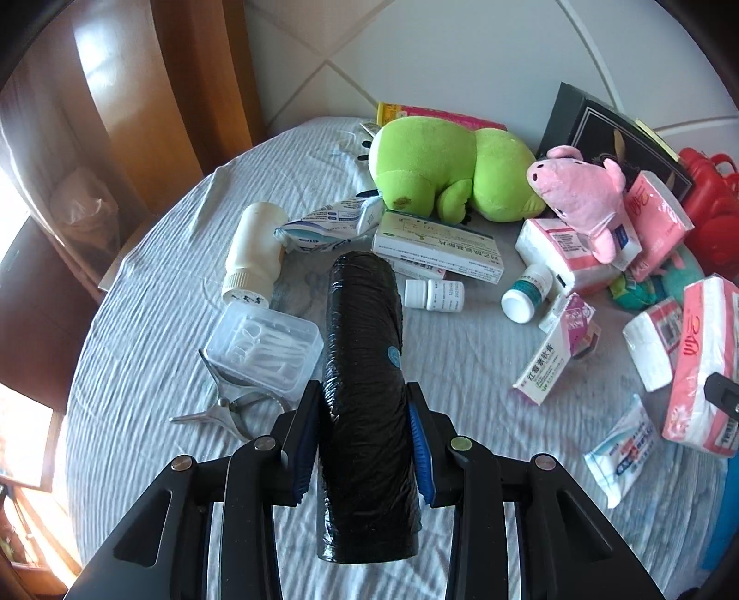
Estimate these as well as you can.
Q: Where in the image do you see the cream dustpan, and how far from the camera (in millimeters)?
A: The camera can't see the cream dustpan from here.
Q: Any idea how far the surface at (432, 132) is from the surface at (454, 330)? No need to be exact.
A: 203 millimetres.
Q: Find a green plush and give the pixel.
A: (444, 166)
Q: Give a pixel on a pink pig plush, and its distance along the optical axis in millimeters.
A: (582, 194), 186 millimetres
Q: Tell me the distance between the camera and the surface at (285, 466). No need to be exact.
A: 71 millimetres.
